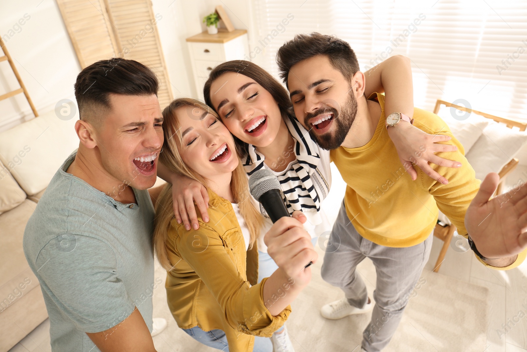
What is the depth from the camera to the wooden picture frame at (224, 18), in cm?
404.3
